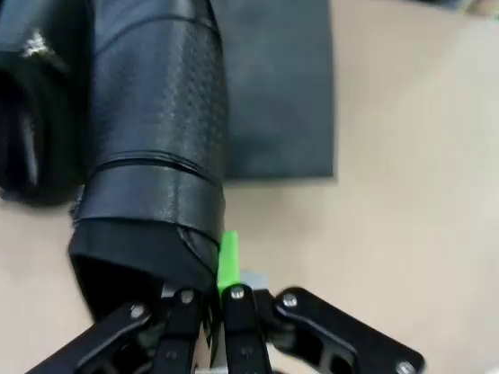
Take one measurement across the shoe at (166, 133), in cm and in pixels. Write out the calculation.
Physical size ~ 6.3 cm
Edge pixels: (90, 126), (226, 140)
Size in the image = sqrt((226 - 90)**2 + (140 - 126)**2) = 137 px
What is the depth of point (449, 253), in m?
0.35
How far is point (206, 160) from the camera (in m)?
0.13
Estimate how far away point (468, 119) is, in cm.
36.1
